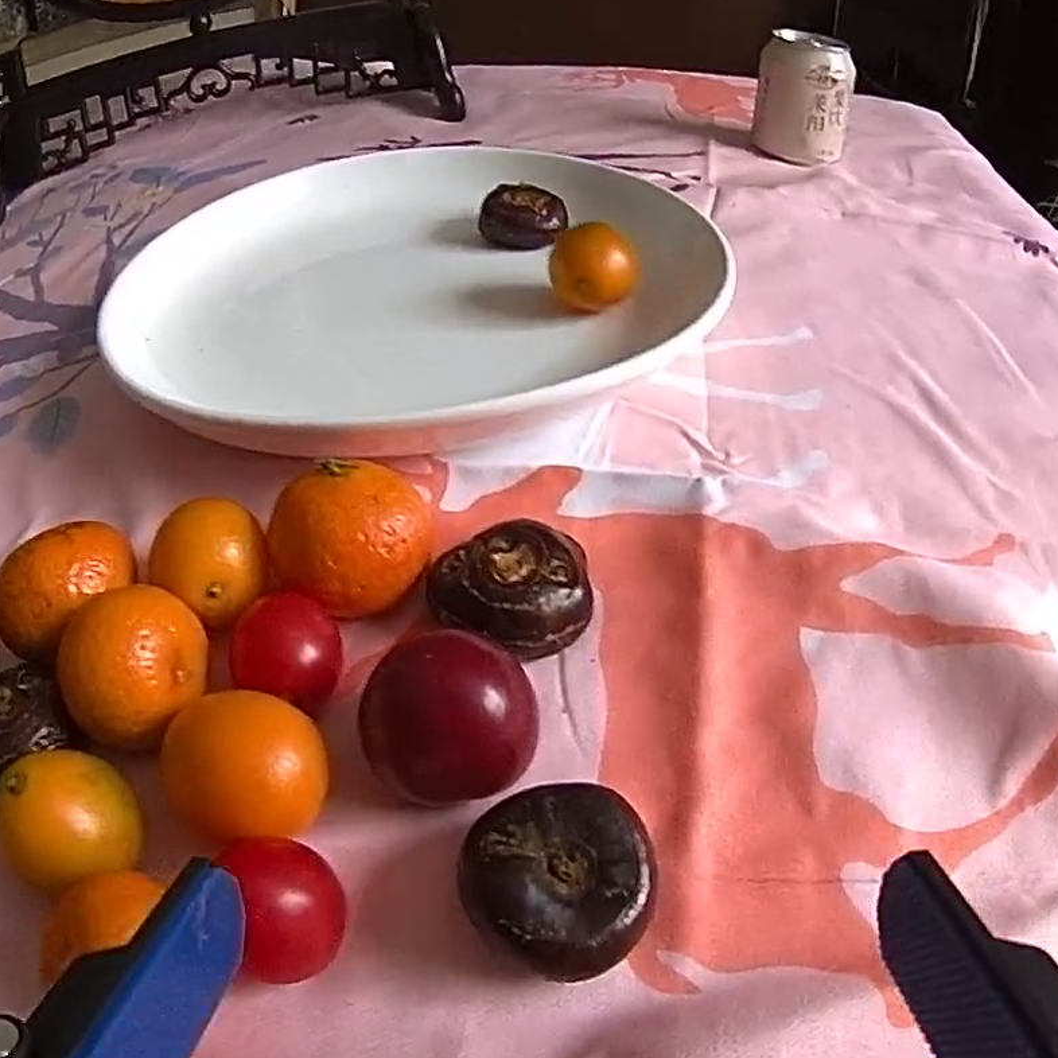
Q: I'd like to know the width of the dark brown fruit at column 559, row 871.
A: 3.9 centimeters
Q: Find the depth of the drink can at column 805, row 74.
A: 42.6 centimeters
